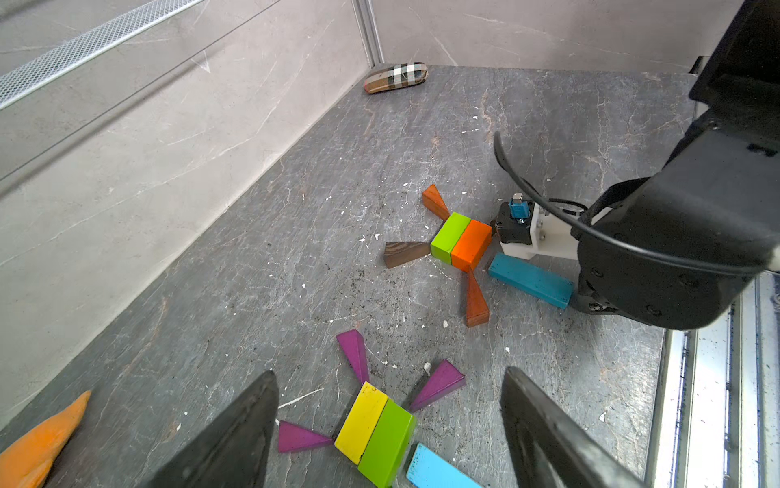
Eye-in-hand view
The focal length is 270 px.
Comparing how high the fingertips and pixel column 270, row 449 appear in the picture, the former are higher.
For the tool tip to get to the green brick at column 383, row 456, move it 0in left, 8in down and 3in forward.
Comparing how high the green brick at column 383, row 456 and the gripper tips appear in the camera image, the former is lower.
